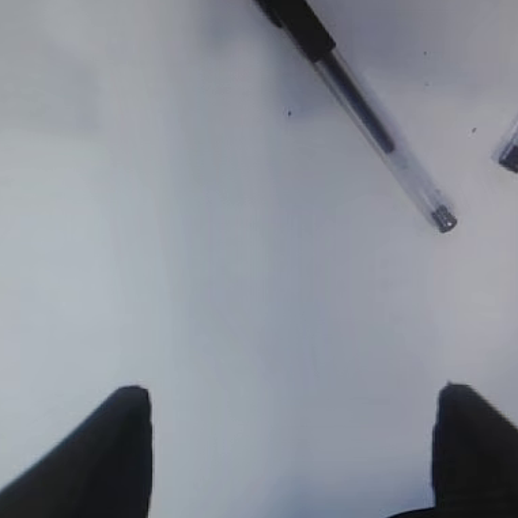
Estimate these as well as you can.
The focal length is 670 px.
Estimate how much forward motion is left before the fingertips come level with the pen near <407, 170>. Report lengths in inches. About 6.0 in
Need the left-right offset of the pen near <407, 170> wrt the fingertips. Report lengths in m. Right 0.045 m
